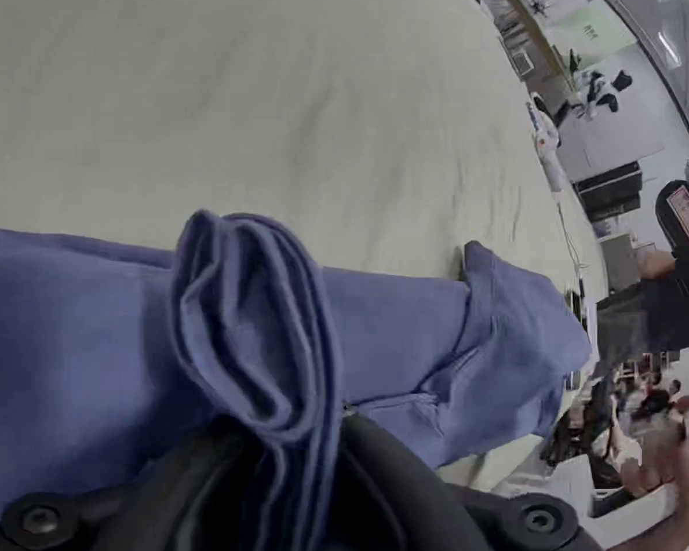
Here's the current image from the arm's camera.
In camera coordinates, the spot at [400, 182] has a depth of 21.0 centimeters.
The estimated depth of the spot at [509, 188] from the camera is 36.8 centimeters.
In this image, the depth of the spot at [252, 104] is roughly 14.0 centimeters.
